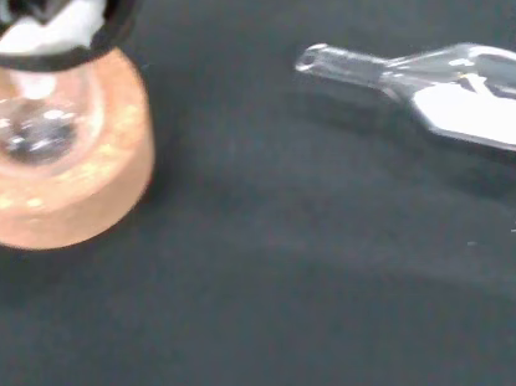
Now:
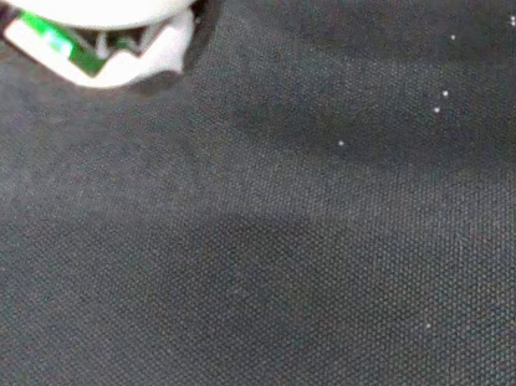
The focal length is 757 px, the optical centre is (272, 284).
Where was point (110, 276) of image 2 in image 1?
[360, 299]
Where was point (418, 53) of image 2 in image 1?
[503, 198]
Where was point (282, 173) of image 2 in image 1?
[441, 255]
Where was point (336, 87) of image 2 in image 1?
[464, 210]
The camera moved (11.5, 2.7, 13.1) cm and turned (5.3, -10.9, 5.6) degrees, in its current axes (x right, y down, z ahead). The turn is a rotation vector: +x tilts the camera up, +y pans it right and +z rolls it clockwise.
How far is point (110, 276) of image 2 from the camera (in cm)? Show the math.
In image 1: (360, 299)
Lens distortion: small
Without the rotation = (360, 299) rotated by (-5.3, 10.9, -5.6) degrees = (517, 355)
Disparity in x = 517 - 110 = 407 px
Pixels from centre = 517 - 272 = 245 px
Depth = (focal length · move right - pixels from centre · move ahead) / disparity = (757 · 11.5 - 245 · 13.1) / 407 = (8705.5 - 3209.5) / 407 = 5496 / 407 = 13.5 cm
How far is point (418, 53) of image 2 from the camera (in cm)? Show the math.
In image 1: (503, 198)
Lens distortion: small
Without the rotation = (503, 198) rotated by (-5.3, 10.9, -5.6) degrees = (662, 233)
Disparity in x = 662 - 418 = 244 px
Pixels from centre = 662 - 272 = 390 px
Depth = (focal length · move right - pixels from centre · move ahead) / disparity = (757 · 11.5 - 390 · 13.1) / 244 = (8705.5 - 5109) / 244 = 3596.5 / 244 = 14.7 cm
